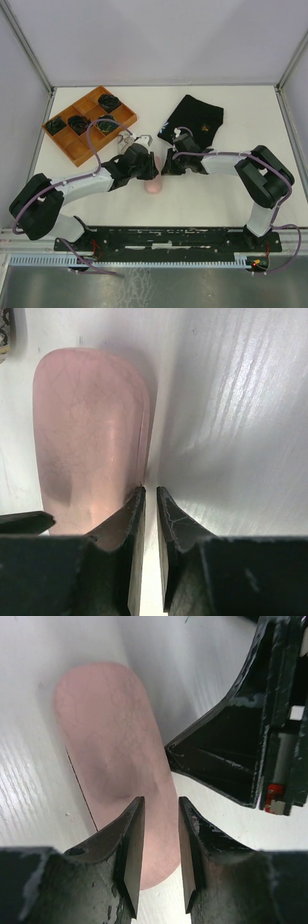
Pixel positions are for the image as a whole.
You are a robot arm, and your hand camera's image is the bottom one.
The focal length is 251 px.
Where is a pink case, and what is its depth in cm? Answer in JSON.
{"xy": [109, 731], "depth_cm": 15.5}
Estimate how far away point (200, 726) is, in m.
0.150
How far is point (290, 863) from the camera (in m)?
0.032
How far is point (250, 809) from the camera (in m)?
0.245
